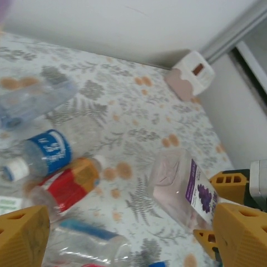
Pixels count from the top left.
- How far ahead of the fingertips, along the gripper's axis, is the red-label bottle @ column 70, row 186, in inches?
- Roughly 7.1 inches.
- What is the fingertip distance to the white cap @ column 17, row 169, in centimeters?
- Roughly 25.4 centimeters.
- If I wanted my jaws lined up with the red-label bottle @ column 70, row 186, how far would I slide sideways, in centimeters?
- Left 8.4 centimeters.
